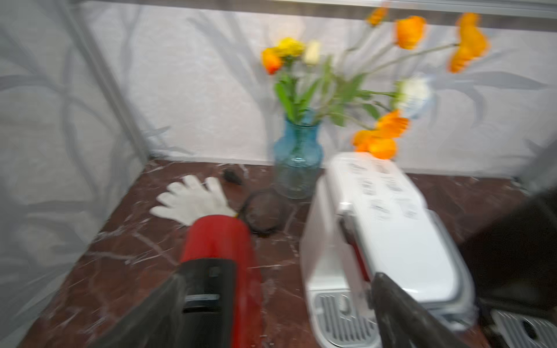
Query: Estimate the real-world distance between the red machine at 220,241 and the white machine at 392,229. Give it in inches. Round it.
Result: 7 in
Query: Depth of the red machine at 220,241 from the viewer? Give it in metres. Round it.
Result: 0.22 m
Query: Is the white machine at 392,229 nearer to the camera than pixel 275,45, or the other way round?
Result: The white machine at 392,229
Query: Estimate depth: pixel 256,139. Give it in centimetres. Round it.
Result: 59 cm
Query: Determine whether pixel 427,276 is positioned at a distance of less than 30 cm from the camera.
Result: Yes
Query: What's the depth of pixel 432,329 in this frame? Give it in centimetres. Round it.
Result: 6 cm
